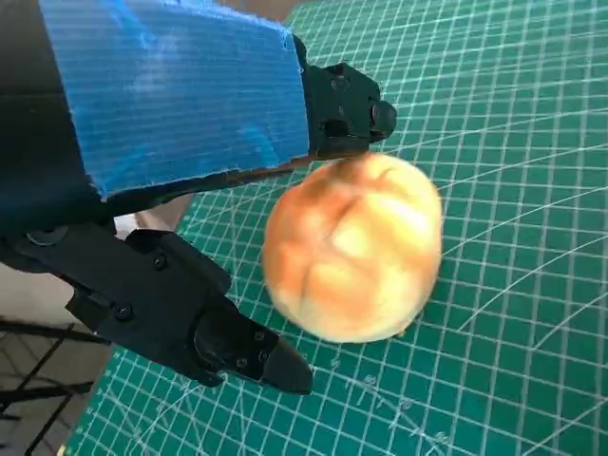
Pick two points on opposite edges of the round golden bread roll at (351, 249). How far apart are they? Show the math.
Real size ≈ 6.4 cm
Edge pixels: (351, 159), (351, 342)
Size in pixels = 342 − 159 = 183 px
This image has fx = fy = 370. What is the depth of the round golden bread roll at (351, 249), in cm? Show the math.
Distance = focal length × real size / size in pixels = 370 × 6.4 / 183 = 12.9 cm
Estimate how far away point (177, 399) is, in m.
0.179
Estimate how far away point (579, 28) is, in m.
0.189
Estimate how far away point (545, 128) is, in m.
0.170
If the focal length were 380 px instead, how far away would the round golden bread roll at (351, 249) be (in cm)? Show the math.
Distance = focal length × real size / size in pixels = 380 × 6.4 / 183 = 13.3 cm
